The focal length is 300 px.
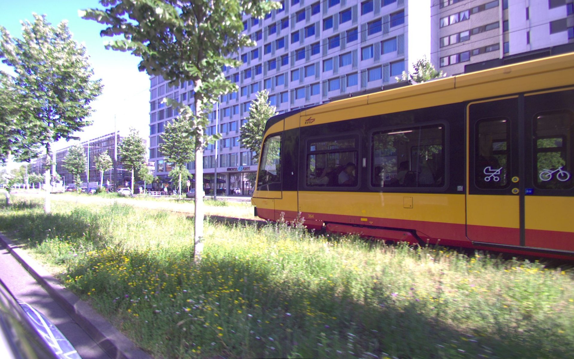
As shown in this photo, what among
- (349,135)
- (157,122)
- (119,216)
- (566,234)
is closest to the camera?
(566,234)

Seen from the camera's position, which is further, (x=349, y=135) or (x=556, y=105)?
(x=349, y=135)

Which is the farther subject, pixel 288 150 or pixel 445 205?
pixel 288 150

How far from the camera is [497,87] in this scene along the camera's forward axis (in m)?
4.94

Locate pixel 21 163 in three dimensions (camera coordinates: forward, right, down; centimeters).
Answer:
(1823, -1593, -90)

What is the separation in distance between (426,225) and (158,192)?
6681cm

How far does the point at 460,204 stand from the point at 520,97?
190 cm

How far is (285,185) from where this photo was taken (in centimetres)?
786

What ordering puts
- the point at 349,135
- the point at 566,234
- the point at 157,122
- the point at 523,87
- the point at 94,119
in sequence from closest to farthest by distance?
the point at 566,234 < the point at 523,87 < the point at 349,135 < the point at 94,119 < the point at 157,122

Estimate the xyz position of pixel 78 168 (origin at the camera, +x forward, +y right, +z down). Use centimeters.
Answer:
(4561, -3116, -146)

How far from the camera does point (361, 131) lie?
642cm

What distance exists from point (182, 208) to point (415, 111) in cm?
1422

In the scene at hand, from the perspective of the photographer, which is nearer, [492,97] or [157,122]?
[492,97]

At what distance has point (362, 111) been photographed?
6466 millimetres

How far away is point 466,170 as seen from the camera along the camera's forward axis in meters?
5.19

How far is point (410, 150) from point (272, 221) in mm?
3969

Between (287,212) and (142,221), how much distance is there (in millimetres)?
5008

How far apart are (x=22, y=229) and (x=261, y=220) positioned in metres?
6.54

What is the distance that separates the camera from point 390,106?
6.10 metres

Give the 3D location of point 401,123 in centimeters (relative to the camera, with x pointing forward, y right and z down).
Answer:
(592, 237, -106)

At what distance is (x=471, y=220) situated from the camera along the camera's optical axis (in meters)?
5.11

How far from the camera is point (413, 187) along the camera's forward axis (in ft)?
18.8

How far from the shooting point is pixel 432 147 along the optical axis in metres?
5.83
